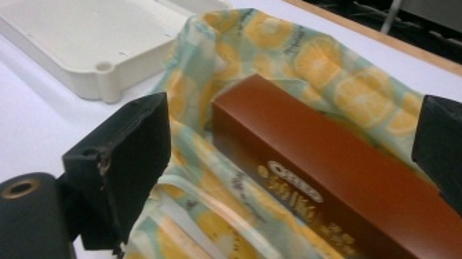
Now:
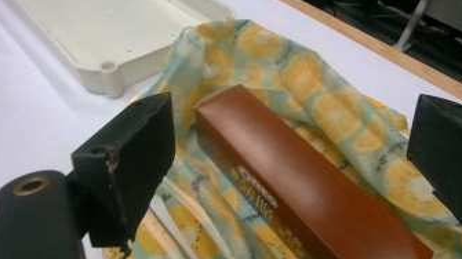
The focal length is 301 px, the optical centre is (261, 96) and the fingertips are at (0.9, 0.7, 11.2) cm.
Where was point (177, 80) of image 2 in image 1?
[190, 72]
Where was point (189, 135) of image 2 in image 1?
[205, 133]
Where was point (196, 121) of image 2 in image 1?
[212, 117]
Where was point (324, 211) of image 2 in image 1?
[378, 198]
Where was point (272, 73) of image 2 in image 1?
[282, 64]
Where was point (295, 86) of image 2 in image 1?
[311, 73]
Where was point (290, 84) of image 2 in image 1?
[304, 73]
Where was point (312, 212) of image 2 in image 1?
[364, 201]
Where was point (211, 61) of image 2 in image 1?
[219, 53]
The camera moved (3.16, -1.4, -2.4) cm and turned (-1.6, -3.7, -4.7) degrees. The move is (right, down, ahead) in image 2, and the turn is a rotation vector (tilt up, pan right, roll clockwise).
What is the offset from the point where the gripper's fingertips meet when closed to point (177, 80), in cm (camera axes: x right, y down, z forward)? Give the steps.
In image 1: (190, 72)
Lens distortion: small
Corrected for the turn = (190, 72) rotated by (1.6, 3.7, 4.7) degrees = (213, 59)
Shift in x = 213 - 177 = 36 px
Pixels from centre = 213 - 261 = -48 px
Depth = (focal length * move right - pixels from centre * move ahead) / shift = (301 * 3.16 - (-48) * (-2.4)) / 36 = (951.16 - 115.2) / 36 = 835.96 / 36 = 23.2 cm
Right of the camera = (x - centre x) * depth / focal length = (177 - 261) * 23.2 / 301 = -6.5 cm
Down from the camera = (y - centre y) * depth / focal length = (80 - 96) * 23.2 / 301 = -1.2 cm
From the fingertips = (right, down, depth) - fingertips = (-6.5, -1.2, 23.2) - (0.9, 0.7, 11.2) = (-7.4, -1.9, 12.0) cm
Would closing now pinch that exact spot? no
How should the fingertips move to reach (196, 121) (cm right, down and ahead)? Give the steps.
In image 1: (212, 117)
Lens distortion: small
Corrected for the turn = (212, 117) rotated by (1.6, 3.7, 4.7) degrees = (231, 105)
Shift in x = 231 - 196 = 35 px
Pixels from centre = 231 - 261 = -30 px
Depth = (focal length * move right - pixels from centre * move ahead) / shift = (301 * 3.16 - (-30) * (-2.4)) / 35 = (951.16 - 72) / 35 = 879.16 / 35 = 25.1 cm
Right of the camera = (x - centre x) * depth / focal length = (196 - 261) * 25.1 / 301 = -5.4 cm
Down from the camera = (y - centre y) * depth / focal length = (121 - 96) * 25.1 / 301 = 2.1 cm
From the fingertips = (right, down, depth) - fingertips = (-5.4, 2.1, 25.1) - (0.9, 0.7, 11.2) = (-6.3, 1.4, 13.9) cm
Would closing now pinch that exact spot? no
